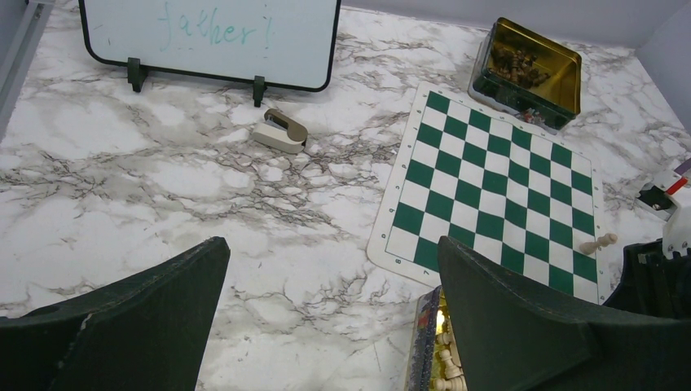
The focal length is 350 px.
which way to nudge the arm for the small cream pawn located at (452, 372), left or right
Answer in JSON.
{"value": "right"}
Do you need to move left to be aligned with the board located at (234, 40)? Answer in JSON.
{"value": true}
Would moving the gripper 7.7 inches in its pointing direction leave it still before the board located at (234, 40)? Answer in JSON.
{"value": true}
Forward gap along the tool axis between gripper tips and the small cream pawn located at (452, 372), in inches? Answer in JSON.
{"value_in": 0.5}
